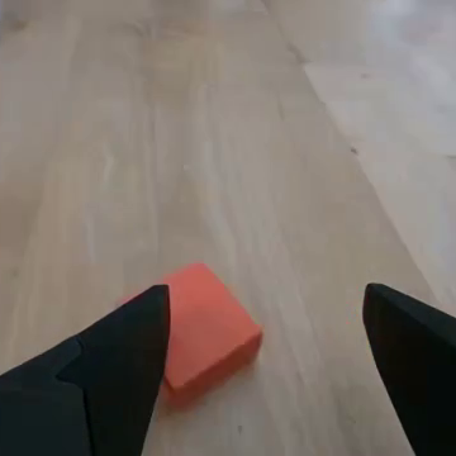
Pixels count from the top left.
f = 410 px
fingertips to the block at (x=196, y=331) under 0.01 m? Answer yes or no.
No.
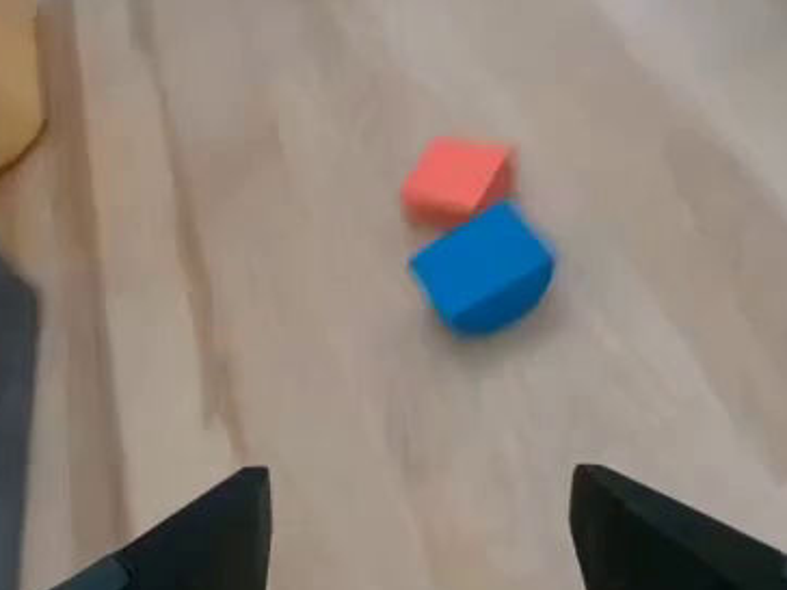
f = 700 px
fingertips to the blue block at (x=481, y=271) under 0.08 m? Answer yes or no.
No.
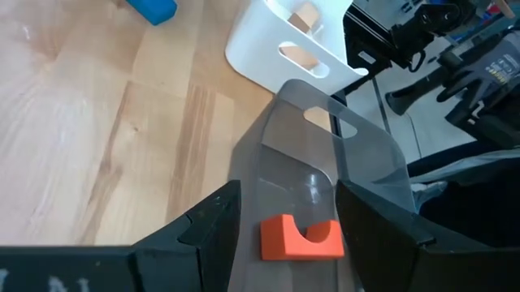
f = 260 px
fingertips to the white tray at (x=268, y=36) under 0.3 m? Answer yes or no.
Yes.
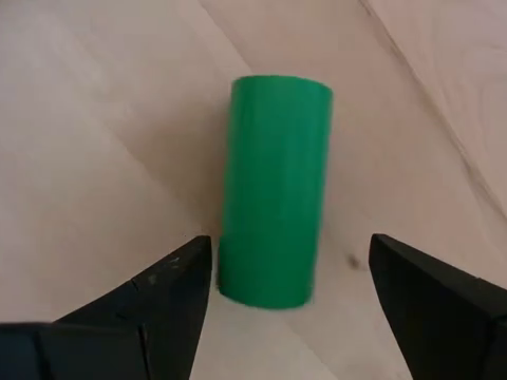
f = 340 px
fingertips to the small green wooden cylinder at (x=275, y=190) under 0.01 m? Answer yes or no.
No.
